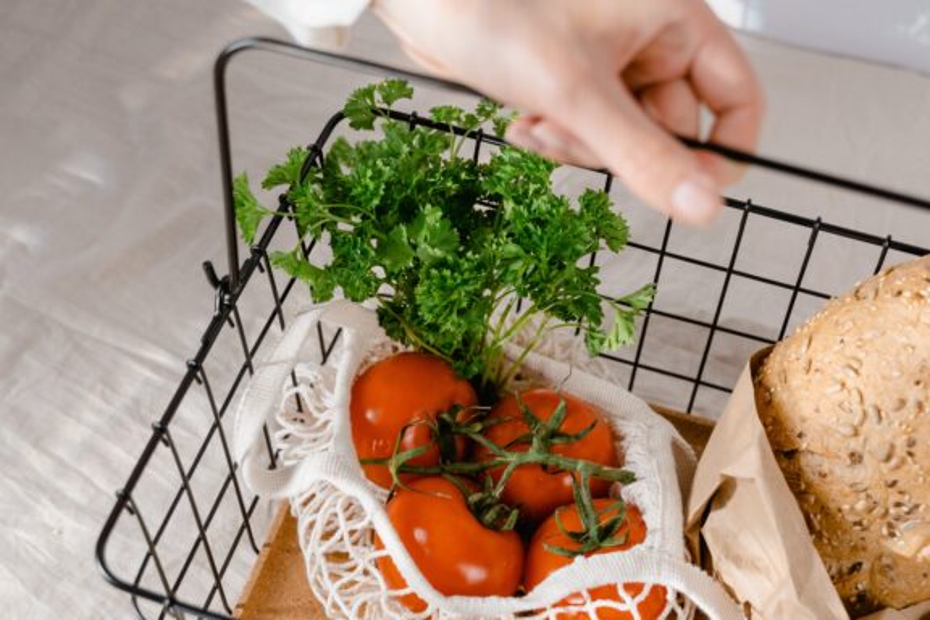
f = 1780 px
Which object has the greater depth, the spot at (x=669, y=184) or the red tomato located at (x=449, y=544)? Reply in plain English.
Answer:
It would be the red tomato located at (x=449, y=544).
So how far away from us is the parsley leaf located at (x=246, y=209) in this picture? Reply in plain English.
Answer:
Depth: 30.2 inches.
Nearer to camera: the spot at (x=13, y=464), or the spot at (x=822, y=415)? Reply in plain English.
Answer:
the spot at (x=822, y=415)
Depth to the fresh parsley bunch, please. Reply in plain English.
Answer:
29.2 inches, roughly.
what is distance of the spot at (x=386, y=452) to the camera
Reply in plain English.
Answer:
It's about 31.3 inches away.
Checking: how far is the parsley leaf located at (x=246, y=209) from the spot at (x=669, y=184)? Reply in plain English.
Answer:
About 9.8 inches apart.
